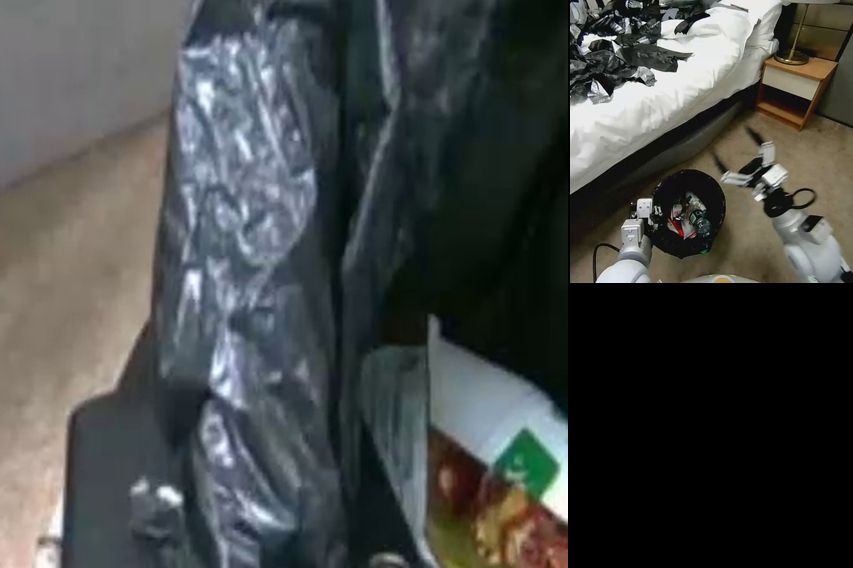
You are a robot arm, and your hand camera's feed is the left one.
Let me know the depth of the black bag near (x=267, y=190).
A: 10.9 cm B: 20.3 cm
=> A
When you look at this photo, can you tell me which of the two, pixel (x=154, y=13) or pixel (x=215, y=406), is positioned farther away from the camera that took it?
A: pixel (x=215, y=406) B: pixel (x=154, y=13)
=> B
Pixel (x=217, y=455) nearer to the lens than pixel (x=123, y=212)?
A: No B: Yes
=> B
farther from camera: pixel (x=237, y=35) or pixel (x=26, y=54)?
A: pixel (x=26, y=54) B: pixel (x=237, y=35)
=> A
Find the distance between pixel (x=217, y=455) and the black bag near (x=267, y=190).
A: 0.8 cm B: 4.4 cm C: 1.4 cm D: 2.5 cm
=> D
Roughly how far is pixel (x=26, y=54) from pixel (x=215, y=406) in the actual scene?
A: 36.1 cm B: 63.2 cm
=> A
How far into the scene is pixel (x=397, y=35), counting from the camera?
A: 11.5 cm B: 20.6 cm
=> A
